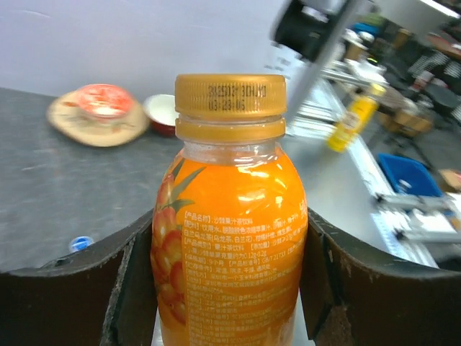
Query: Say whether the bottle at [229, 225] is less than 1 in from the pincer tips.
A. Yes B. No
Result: B
